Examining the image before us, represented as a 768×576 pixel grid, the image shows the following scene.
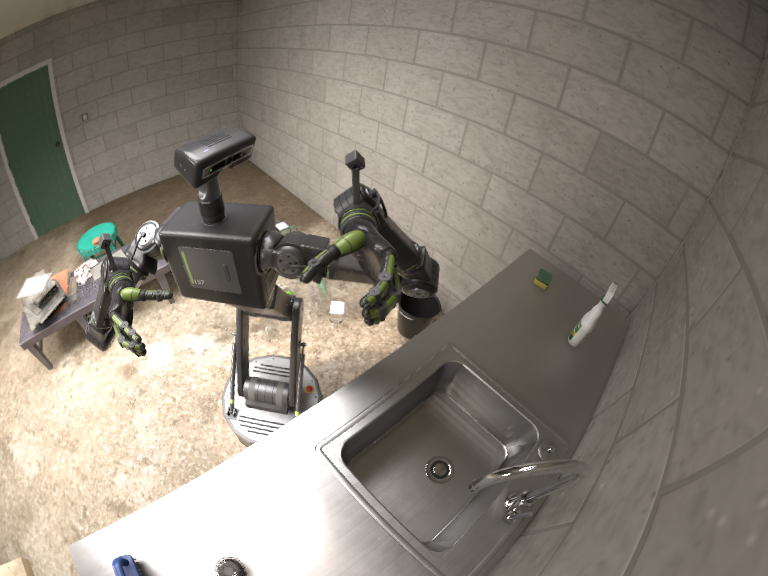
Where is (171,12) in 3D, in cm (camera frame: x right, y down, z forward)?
(-241.6, -313.3, 207.4)

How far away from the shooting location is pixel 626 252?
116.6 cm

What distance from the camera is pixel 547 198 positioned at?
1379mm

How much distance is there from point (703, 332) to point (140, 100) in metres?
4.735

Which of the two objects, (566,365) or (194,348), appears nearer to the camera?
(566,365)

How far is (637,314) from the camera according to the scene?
3.670ft

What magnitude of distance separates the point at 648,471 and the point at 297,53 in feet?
10.781

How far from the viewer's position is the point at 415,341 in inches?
38.67

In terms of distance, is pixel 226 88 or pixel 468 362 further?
pixel 226 88

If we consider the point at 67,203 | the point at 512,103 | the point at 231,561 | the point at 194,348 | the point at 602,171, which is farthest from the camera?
the point at 67,203

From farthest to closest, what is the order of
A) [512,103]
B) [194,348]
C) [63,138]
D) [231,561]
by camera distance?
[63,138] → [194,348] → [512,103] → [231,561]

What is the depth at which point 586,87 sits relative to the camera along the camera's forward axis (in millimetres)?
983

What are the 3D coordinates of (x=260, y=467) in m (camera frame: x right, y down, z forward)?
(-0.295, 0.429, 0.642)

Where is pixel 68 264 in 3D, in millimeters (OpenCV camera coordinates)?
(-3210, -239, 2116)

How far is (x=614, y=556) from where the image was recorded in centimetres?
24.2

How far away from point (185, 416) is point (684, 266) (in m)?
2.460

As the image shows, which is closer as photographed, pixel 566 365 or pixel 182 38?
pixel 566 365

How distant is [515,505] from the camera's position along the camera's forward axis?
0.579m

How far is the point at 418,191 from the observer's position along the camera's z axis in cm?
200.3

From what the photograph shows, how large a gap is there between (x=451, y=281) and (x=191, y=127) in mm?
3758

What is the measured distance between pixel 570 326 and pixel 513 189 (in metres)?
0.769

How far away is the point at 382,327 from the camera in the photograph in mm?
2171

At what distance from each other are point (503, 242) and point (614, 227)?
64.2 centimetres
